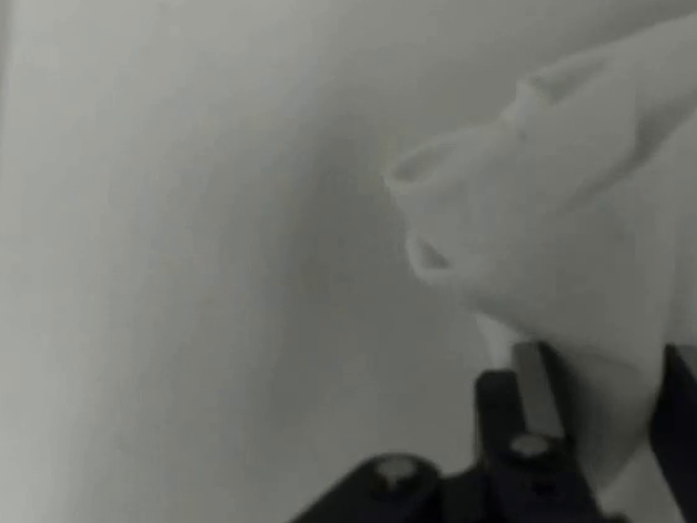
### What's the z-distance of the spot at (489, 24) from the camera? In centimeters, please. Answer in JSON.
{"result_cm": 16.6}

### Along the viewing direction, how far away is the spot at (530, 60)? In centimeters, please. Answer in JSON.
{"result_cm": 16.6}

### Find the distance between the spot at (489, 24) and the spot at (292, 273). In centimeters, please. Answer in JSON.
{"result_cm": 5.8}

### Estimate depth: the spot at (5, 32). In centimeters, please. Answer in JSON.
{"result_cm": 16.0}

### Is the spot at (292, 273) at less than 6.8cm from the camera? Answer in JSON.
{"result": false}

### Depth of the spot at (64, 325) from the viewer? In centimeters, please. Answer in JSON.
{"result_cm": 16.9}

